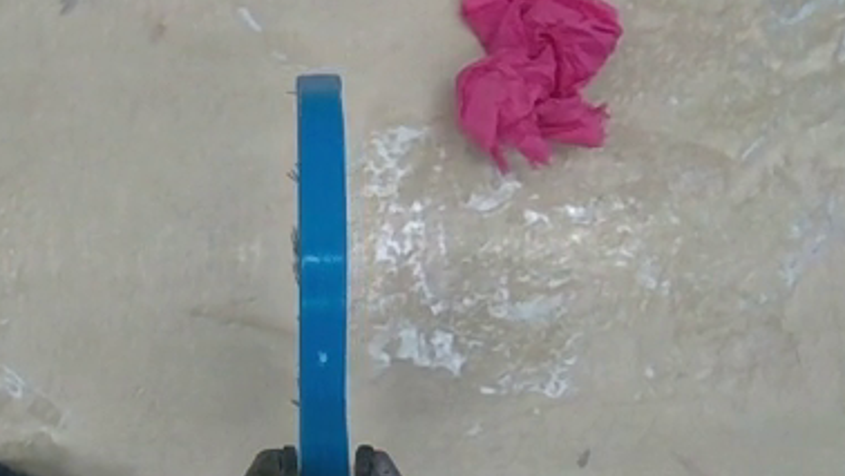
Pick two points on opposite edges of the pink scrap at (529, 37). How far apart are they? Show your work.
True size ≈ 4.1 cm
Opposite edges: (477, 34), (615, 42)
Apparent size = √((615 - 477)² + (42 - 34)²) = 138 px
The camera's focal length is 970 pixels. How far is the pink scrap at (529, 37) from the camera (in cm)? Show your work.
Distance from the camera = focal length · true size / apparent size = 970 · 4.1 / 138 = 28.8 cm
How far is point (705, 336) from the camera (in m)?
0.30
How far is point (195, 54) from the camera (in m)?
0.29
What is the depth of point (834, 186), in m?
0.30
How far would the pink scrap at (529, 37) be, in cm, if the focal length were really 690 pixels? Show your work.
Distance from the camera = focal length · true size / apparent size = 690 · 4.1 / 138 = 20.5 cm
